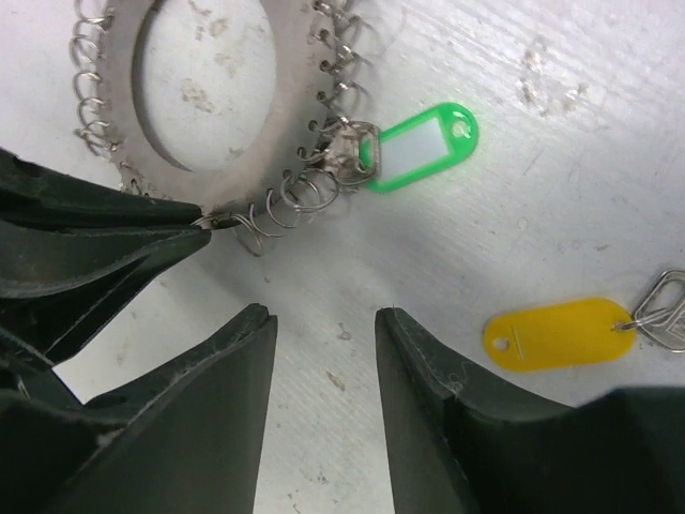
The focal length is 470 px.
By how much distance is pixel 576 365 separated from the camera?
0.533 ft

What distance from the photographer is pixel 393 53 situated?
0.172 metres

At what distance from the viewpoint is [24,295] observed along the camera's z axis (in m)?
0.106

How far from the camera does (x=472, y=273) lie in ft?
0.572

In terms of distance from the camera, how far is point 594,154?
0.150 meters

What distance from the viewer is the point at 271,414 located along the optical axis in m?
0.233

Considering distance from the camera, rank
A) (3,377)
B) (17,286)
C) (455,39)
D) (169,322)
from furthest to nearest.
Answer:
(169,322) → (455,39) → (3,377) → (17,286)

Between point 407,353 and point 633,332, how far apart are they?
97mm

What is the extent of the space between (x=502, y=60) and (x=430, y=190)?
0.050 m

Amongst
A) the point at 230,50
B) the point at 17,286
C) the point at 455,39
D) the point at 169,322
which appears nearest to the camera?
the point at 17,286

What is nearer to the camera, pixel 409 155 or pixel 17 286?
pixel 17 286

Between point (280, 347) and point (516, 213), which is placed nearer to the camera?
point (516, 213)

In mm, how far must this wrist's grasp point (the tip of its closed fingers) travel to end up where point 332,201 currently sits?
62

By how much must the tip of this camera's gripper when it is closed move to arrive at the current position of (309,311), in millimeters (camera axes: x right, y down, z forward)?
(-9, 6, 61)

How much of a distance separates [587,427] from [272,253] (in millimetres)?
187

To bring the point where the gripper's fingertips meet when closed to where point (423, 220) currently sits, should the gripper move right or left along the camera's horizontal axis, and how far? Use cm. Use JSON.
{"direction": "right", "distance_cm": 3.7}

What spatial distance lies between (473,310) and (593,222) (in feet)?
0.168

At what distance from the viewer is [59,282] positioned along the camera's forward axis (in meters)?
0.122

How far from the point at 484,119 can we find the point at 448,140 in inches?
0.55

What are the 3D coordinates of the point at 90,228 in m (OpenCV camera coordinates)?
(-0.083, -0.009, 0.150)

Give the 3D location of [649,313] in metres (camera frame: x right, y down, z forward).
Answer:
(0.098, 0.018, 0.150)

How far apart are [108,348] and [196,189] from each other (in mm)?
131

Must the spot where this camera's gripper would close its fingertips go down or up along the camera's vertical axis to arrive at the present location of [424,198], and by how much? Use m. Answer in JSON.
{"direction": "up", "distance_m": 0.040}

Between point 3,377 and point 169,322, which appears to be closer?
point 3,377

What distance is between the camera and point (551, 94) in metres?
0.152

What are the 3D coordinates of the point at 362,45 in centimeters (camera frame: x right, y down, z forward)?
(0.7, -8.1, 17.7)

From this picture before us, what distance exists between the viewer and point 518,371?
0.564 ft
